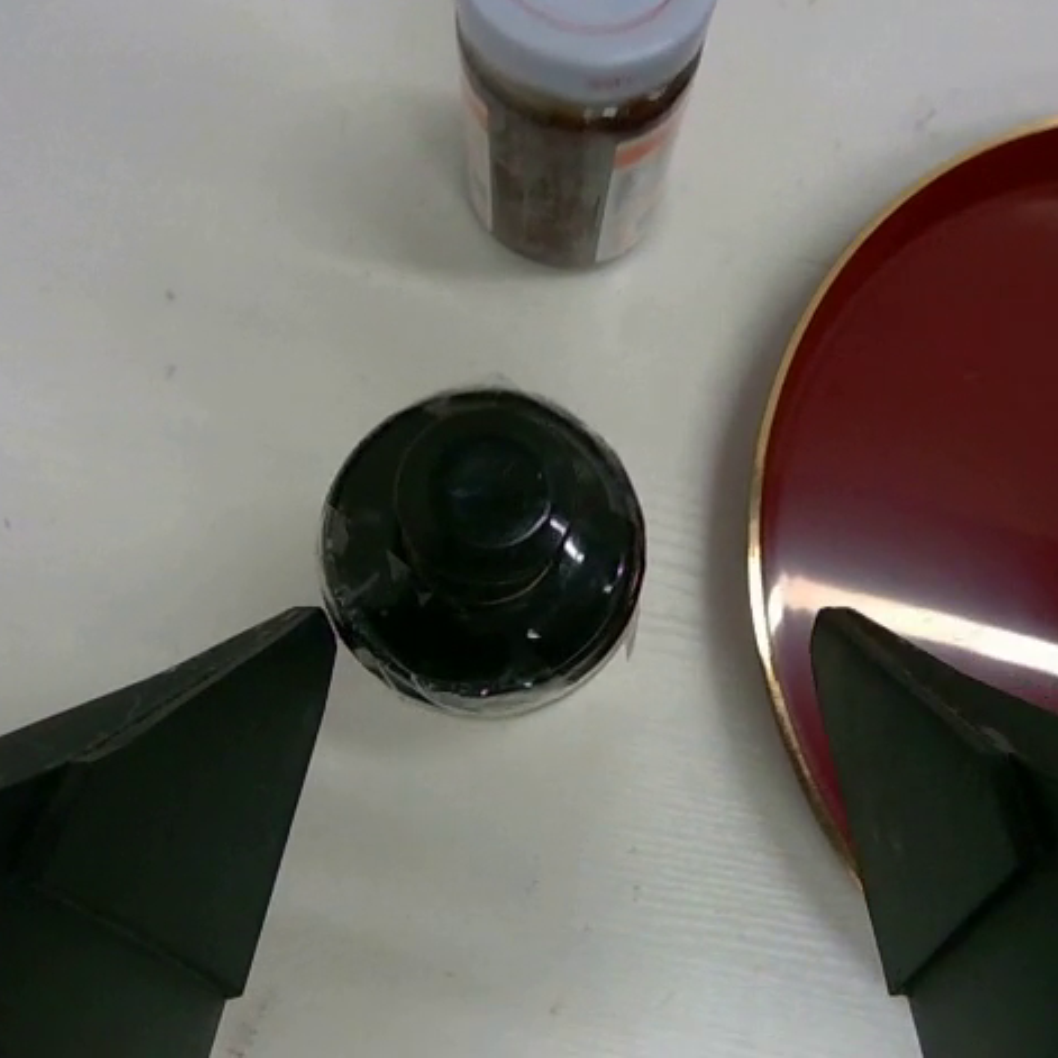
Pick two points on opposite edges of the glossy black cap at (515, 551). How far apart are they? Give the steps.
Physical size ≈ 5.6 cm
Edge pixels: (322, 551), (643, 551)
Size in the image = 643 - 322 = 321 px
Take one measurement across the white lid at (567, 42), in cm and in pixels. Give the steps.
Physical size ≈ 5.3 cm
Edge pixels: (468, 42), (701, 42)
Size in the image = 701 - 468 = 233 px
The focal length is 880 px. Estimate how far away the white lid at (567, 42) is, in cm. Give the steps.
Distance from the camera = focal length · physical size / size in the image = 880 · 5.3 / 233 = 20.0 cm
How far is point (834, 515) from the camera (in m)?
0.27
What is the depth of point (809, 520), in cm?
27.0
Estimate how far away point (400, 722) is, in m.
0.25
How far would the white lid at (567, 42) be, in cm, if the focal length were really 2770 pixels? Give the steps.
Distance from the camera = focal length · physical size / size in the image = 2770 · 5.3 / 233 = 63.0 cm
